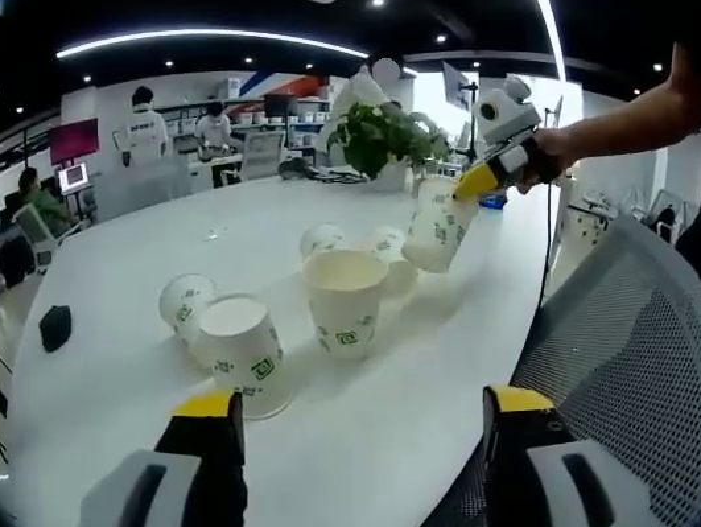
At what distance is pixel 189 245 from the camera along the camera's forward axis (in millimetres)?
519

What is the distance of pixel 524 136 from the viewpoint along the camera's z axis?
0.839ft

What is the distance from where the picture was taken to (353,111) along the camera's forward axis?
866 mm

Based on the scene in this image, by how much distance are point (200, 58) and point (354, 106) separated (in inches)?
190.43

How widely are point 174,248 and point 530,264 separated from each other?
27.42 inches

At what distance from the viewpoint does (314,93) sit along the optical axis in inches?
216.67

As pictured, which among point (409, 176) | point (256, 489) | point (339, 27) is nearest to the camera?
point (256, 489)

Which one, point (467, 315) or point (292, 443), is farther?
point (467, 315)

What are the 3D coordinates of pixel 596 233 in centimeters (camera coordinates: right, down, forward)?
(362.9, -45.0, 291.5)

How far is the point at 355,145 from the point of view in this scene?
33.84 inches

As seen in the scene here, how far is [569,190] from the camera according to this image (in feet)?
8.35

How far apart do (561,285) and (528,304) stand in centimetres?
5.5

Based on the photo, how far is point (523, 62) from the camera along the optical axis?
3.55 meters

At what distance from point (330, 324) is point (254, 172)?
8.012ft

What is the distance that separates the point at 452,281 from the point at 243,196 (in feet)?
2.60

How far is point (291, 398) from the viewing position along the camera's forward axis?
211 mm

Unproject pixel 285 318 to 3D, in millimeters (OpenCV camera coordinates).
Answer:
(-75, 64, 312)

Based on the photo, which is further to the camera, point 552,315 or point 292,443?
point 552,315

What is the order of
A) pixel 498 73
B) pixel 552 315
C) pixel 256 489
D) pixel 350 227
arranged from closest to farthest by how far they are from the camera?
pixel 256 489, pixel 552 315, pixel 350 227, pixel 498 73

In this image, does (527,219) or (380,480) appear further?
(527,219)

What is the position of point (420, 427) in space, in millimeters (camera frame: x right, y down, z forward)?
(53, 128, 185)

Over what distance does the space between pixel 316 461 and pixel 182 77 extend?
5.80 meters

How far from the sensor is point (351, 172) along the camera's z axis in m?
1.30
